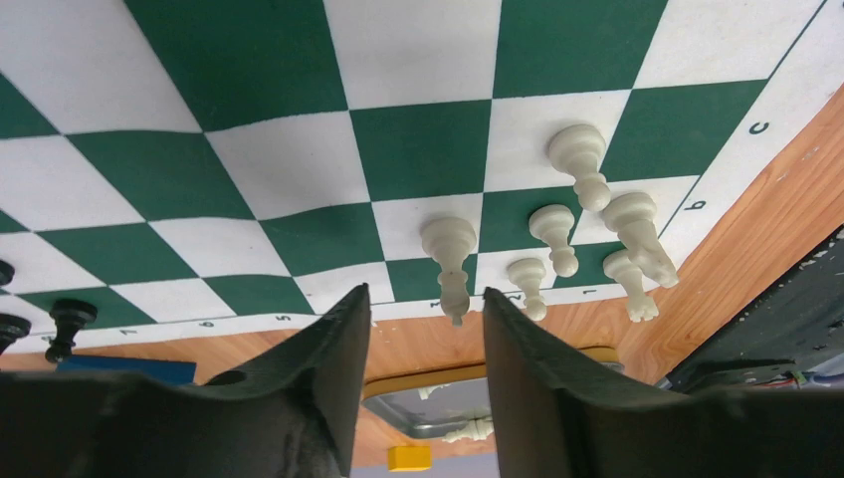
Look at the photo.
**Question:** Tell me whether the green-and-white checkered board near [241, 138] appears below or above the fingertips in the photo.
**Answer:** above

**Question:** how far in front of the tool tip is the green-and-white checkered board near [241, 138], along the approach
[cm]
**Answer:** 1.3

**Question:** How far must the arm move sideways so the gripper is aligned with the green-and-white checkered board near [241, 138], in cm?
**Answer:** 4.9 to the left

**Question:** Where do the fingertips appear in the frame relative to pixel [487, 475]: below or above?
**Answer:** above

